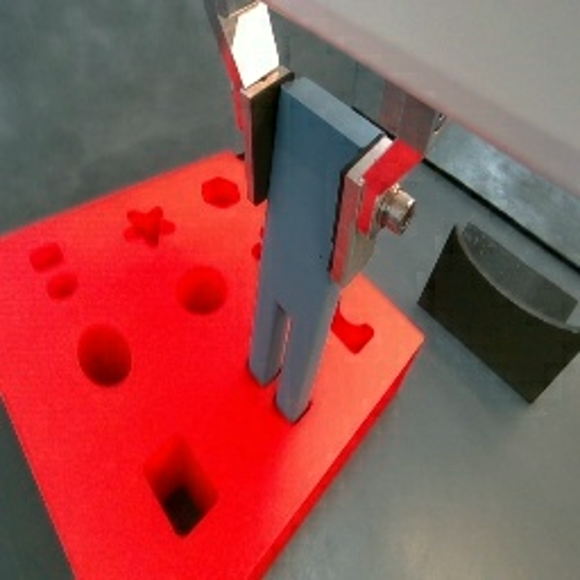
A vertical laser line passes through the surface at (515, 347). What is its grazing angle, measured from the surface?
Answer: Roughly 1°.
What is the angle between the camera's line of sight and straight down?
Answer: Roughly 48°.
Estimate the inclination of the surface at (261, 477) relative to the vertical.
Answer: Roughly 89°.
